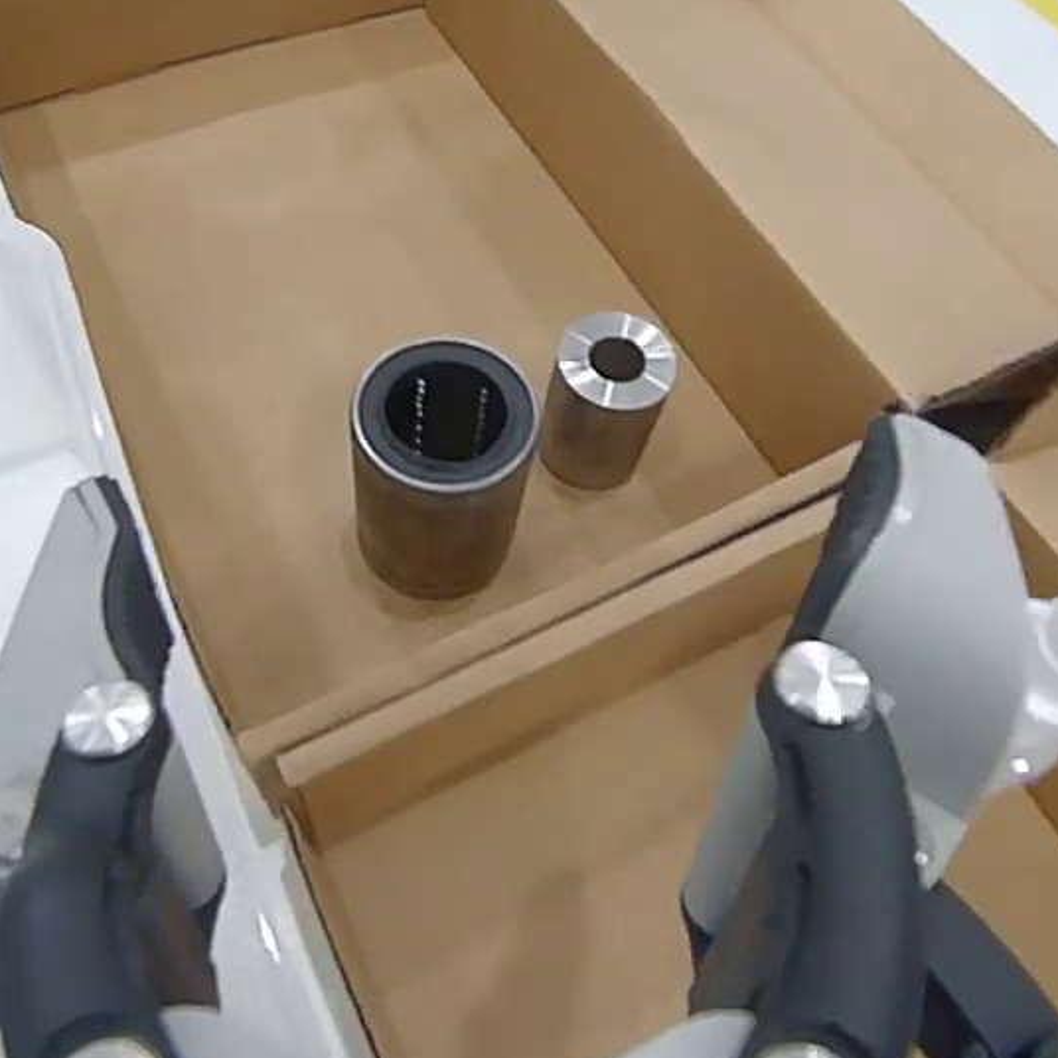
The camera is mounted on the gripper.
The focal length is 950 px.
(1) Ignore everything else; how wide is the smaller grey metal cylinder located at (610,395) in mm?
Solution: Around 36mm, I'd say.
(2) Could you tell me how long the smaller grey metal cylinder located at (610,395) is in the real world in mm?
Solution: Estimated 61mm.
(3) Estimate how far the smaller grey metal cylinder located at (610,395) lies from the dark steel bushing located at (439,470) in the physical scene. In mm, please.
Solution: 69mm
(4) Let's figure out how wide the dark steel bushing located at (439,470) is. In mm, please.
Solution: My estimate is 47mm.
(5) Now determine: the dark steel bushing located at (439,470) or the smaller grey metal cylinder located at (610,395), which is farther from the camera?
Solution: The smaller grey metal cylinder is deeper.
